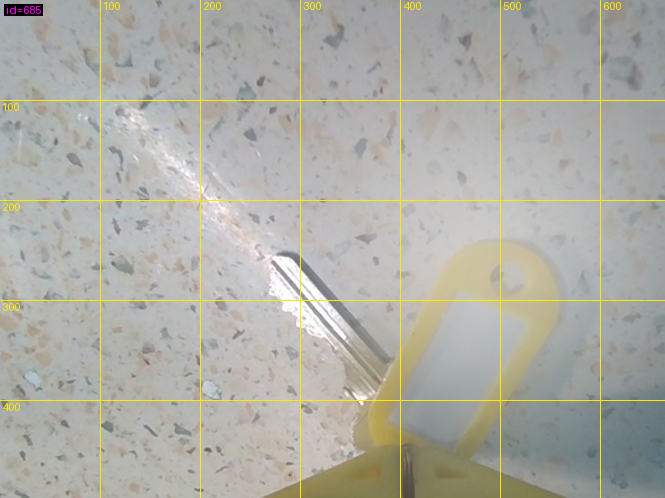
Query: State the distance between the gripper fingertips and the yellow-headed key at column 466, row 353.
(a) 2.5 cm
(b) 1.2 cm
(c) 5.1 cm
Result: (a)
